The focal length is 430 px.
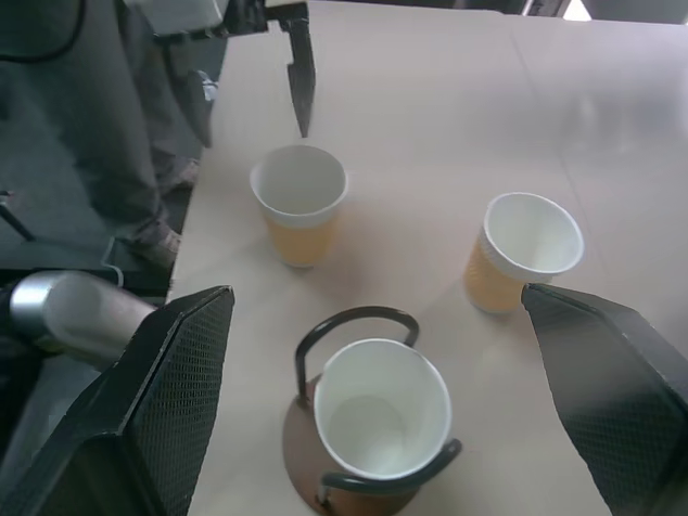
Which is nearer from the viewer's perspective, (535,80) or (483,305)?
(483,305)

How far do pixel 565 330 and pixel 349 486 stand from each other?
5.56 inches

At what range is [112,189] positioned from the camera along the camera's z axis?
3.220ft

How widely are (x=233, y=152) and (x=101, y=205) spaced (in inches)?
29.95

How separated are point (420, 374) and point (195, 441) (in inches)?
7.62

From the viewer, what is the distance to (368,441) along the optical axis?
0.982 feet

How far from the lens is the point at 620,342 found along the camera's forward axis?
7.0 centimetres

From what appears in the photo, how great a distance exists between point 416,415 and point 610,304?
22.0 cm

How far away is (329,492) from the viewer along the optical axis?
27.4cm

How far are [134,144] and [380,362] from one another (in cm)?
86.7

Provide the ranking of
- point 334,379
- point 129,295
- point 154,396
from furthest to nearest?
1. point 129,295
2. point 334,379
3. point 154,396

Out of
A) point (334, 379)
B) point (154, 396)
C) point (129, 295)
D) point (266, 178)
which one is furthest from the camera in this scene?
point (129, 295)

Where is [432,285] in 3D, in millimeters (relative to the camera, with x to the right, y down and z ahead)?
(78, 24, 378)

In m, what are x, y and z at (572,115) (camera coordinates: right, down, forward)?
(0.285, -0.178, 0.534)

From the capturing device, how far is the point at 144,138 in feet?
3.141

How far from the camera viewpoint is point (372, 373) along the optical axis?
282 millimetres

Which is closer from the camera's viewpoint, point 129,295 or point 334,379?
point 334,379

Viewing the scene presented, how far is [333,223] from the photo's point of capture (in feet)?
1.111

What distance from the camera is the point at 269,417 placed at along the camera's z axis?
303mm

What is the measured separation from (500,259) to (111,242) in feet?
3.855

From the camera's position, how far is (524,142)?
1.631ft

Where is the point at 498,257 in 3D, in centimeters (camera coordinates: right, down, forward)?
(11.2, 0.0, 31.0)

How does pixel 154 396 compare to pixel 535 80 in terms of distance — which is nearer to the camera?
pixel 154 396
